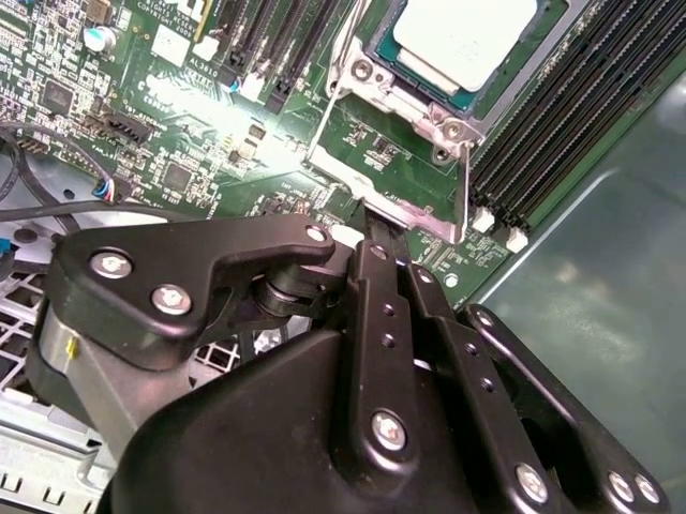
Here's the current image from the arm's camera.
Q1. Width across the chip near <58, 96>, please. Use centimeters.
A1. 1.2cm

